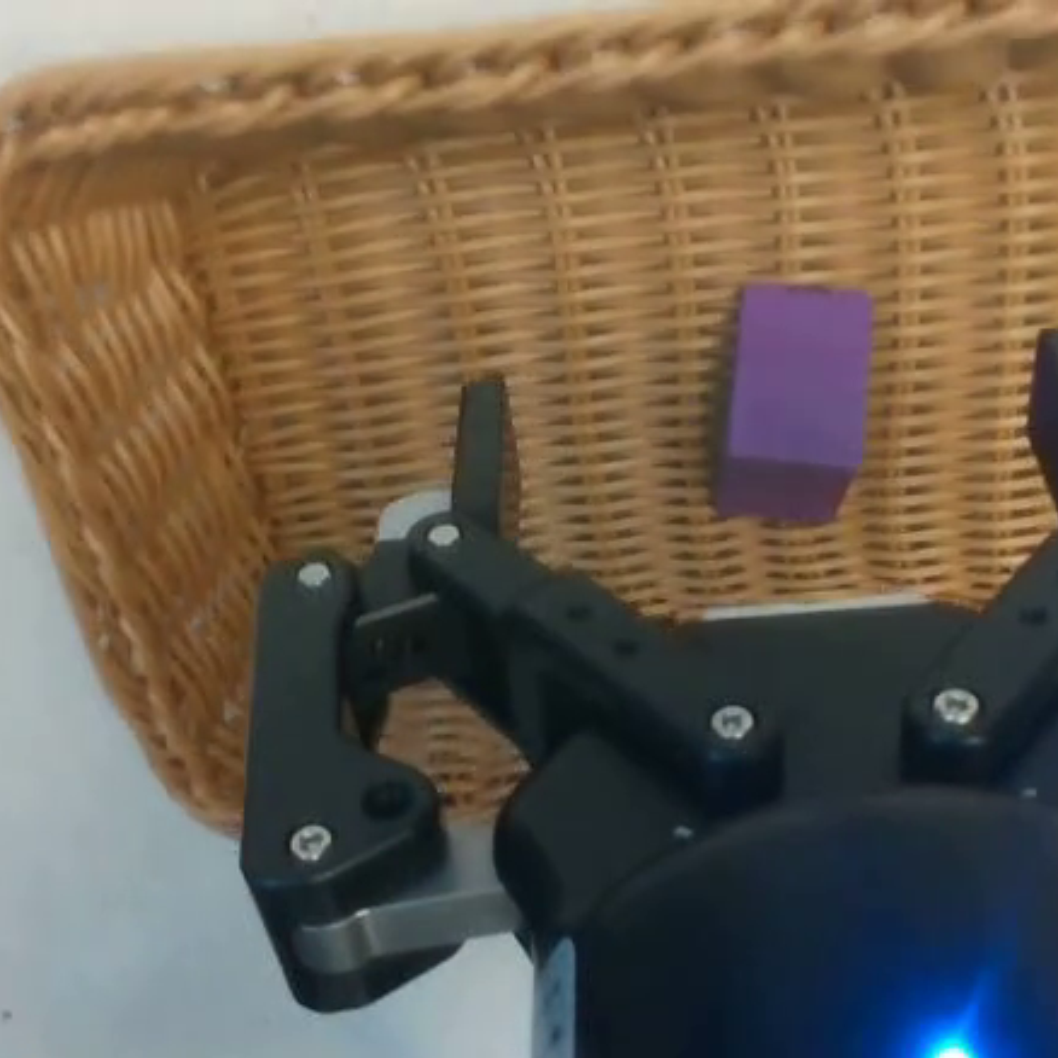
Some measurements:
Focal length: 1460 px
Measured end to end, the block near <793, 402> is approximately 2 inches.
